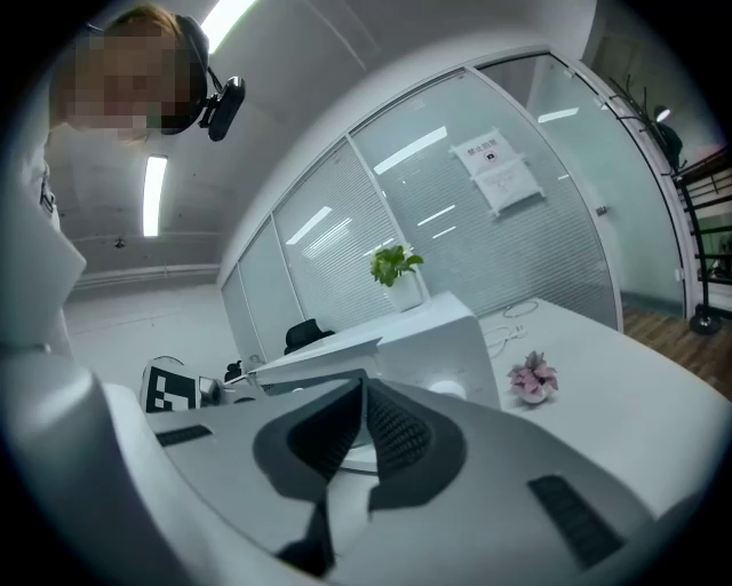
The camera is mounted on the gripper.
(1) ok so the point at (284, 365) and the point at (402, 221), which one is further away from the camera in this shot
Solution: point at (402, 221)
(2) The point at (491, 169) and the point at (238, 324): which is further from the camera?
Solution: point at (238, 324)
(3) Give me the depth of the point at (273, 355). (in metres) Digits only.
Solution: 1.923
(4) distance from the point at (491, 169) to the point at (238, 324), in metres? Digits only.
Solution: 3.466
(5) So how far away from us is the point at (280, 365) in this picture, in metres? Digits only.
Solution: 0.271
(6) Can you tell how far the point at (233, 195) is from the camera, in metres? Digits only.
Solution: 2.081
(7) How far is the point at (284, 365) located from the point at (280, 365), in metres? Digits only.
Solution: 0.010
